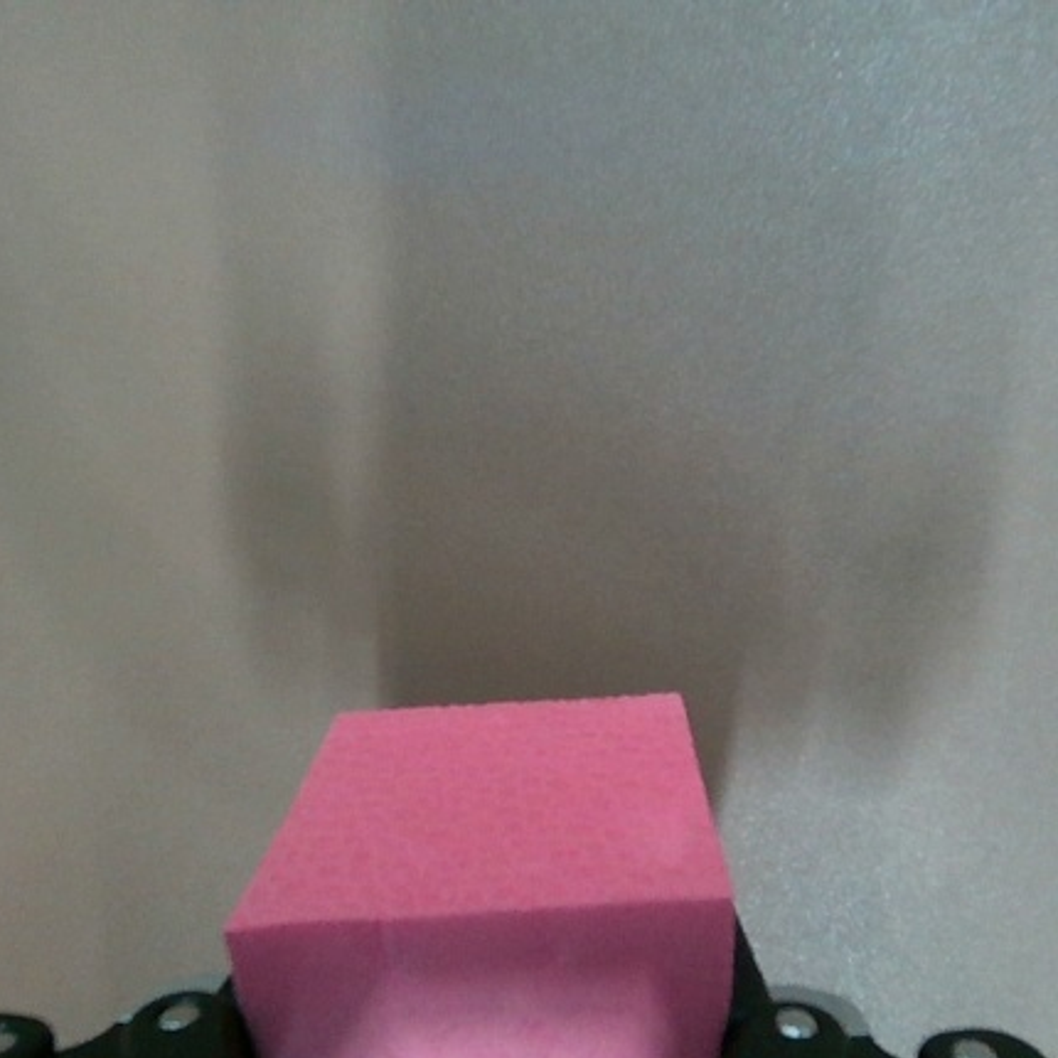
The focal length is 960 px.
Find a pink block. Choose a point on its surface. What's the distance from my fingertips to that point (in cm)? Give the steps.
Where the fingertips would meet: pixel (513, 961), depth ≈ 16.4 cm
Pink block: pixel (481, 933), depth ≈ 11.3 cm
Ahead = object depth - fingertip depth = 11.3 - 16.4 = -5.1 cm
Right of the fingertips ≈ -0.1 cm
Down from the fingertips ≈ -2.3 cm
Total distance = √(ahead² + right² + down²) = √((-5.1)² + (-0.1)² + (-2.3)²) = 5.6 cm
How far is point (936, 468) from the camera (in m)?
0.168
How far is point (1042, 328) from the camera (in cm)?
16.1
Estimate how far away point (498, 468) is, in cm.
18.3
